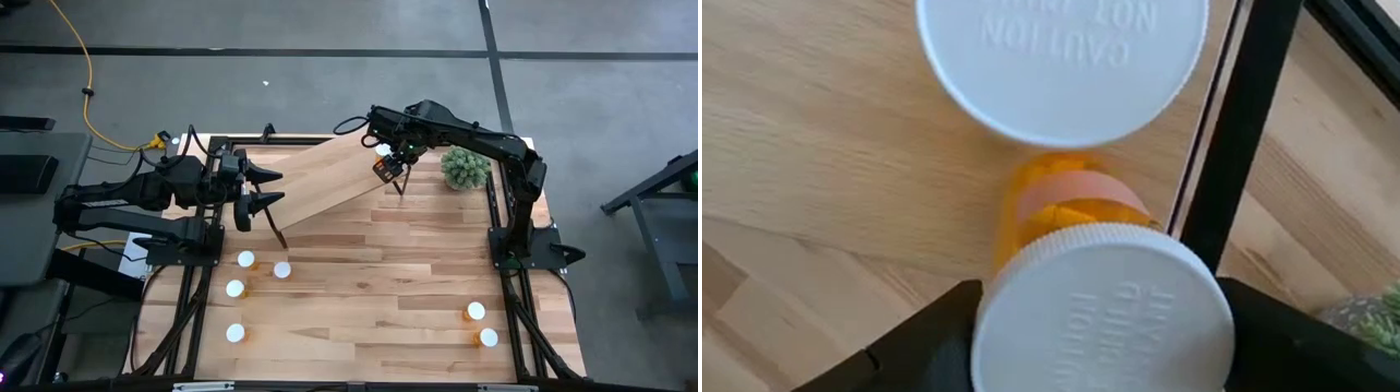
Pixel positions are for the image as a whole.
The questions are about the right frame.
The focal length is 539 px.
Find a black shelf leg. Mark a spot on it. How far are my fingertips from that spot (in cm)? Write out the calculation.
Where the fingertips would meet: pixel (1105, 299), depth ≈ 10.9 cm
Black shelf leg: pixel (1241, 92), depth ≈ 12.4 cm
Ahead = object depth - fingertip depth = 12.4 - 10.9 = 1.5 cm
Right of the fingertips ≈ 3.3 cm
Down from the fingertips ≈ -4.5 cm
Total distance = √(ahead² + right² + down²) = √(1.5² + 3.3² + (-4.5)²) = 5.8 cm
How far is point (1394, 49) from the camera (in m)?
0.30
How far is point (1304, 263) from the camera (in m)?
0.33
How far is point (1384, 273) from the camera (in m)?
0.33
